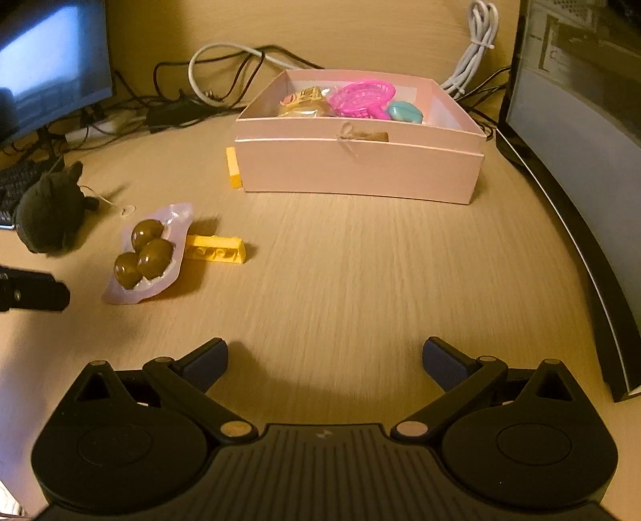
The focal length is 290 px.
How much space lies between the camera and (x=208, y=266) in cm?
19.5

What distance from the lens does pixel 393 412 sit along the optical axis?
0.133 meters

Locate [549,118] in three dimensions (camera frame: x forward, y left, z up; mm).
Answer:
(204, -220, 147)

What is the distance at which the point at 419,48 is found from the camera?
1.055 ft

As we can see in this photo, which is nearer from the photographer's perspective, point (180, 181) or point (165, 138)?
point (180, 181)

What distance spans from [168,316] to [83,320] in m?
0.079

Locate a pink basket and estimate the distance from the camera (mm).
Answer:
(363,98), 297 mm

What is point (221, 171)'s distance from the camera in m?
0.275

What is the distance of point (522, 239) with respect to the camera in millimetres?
213

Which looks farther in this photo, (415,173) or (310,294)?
(415,173)

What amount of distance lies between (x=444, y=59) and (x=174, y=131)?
0.404 meters

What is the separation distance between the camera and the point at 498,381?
2.89 inches

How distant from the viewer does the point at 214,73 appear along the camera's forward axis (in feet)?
1.266

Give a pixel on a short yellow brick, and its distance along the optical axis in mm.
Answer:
(215, 249), 197 mm

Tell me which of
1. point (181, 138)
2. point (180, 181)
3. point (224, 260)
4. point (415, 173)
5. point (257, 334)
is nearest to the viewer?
point (257, 334)

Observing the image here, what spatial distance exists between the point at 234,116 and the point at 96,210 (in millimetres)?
237

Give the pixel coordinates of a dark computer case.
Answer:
(581, 140)

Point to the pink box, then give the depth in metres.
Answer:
(361, 160), 0.215 metres

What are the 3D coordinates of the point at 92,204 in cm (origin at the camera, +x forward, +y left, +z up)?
(23.3, 23.8, 6.5)

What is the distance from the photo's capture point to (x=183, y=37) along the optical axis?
0.333m

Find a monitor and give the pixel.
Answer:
(48, 60)

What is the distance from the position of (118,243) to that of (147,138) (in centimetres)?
24.9
